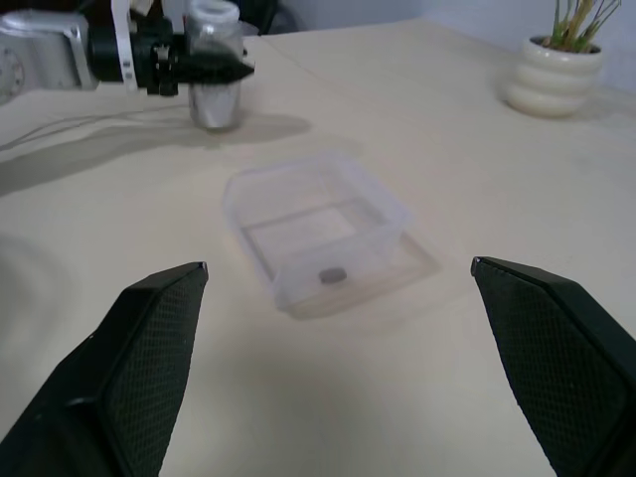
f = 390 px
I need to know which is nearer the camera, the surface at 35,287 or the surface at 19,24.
surface at 35,287
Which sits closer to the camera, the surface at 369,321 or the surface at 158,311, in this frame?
surface at 158,311
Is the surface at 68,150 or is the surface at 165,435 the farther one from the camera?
surface at 68,150
